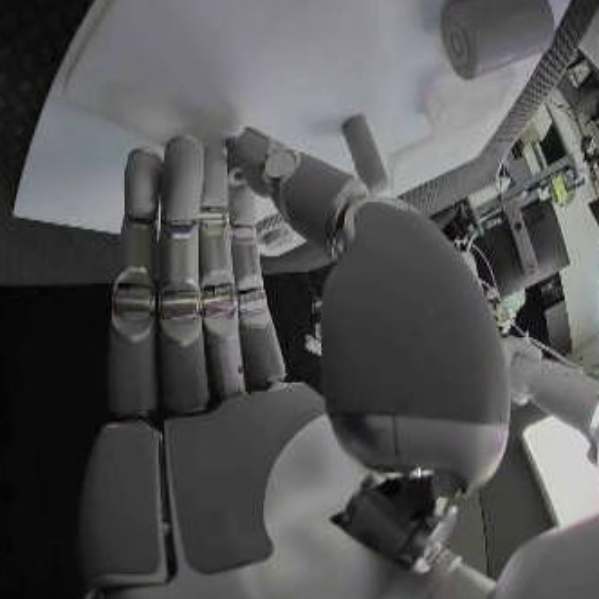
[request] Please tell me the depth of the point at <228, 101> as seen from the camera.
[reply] 9.8 cm
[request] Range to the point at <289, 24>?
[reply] 7.1 cm
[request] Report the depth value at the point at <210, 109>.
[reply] 9.8 cm
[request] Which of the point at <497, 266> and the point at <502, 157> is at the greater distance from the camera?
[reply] the point at <497, 266>
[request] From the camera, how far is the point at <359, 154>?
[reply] 12.3 cm
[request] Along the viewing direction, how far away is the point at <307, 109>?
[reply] 12.2 cm
